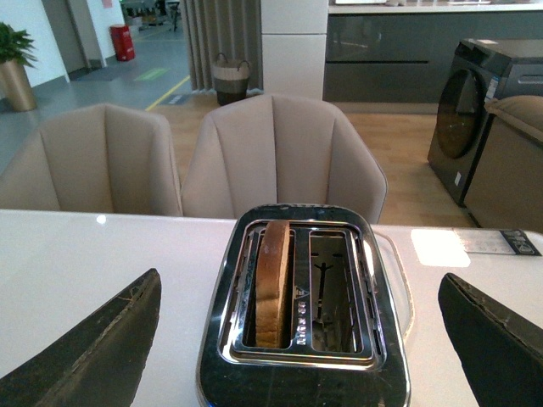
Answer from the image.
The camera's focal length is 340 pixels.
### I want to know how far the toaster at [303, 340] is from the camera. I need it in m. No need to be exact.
0.25 meters.

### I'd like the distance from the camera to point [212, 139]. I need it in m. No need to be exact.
0.81 meters.

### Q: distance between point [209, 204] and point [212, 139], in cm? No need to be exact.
16 centimeters.

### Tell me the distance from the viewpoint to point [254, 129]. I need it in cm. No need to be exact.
85 centimeters.

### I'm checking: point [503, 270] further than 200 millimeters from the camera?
Yes.

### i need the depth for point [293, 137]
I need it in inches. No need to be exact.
34 inches.

